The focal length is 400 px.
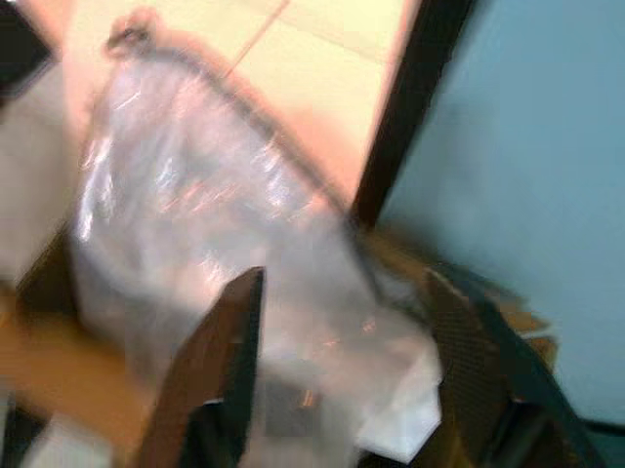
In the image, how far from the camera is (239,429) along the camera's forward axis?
0.077 m

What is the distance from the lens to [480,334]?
81mm

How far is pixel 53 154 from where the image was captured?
875mm

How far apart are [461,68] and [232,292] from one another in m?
0.166

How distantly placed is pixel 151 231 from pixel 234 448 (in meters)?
0.216

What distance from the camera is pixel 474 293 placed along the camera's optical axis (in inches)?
3.57

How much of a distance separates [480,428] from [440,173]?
0.204 meters

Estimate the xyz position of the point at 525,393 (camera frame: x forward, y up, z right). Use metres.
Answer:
(0.069, -0.029, 0.038)

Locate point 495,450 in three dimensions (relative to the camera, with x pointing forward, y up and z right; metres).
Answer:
(0.075, -0.042, 0.035)

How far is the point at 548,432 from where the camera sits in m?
0.066

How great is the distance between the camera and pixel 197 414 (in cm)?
6.7

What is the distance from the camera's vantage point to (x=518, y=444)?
0.072m

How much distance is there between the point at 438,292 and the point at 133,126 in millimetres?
234

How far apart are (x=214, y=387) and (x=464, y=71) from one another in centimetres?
18.9

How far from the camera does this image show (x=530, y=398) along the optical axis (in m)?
0.068

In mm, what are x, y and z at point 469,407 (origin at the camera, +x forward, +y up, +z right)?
(81, -37, 33)

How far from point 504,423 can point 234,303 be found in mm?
59

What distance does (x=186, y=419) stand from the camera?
0.066 meters
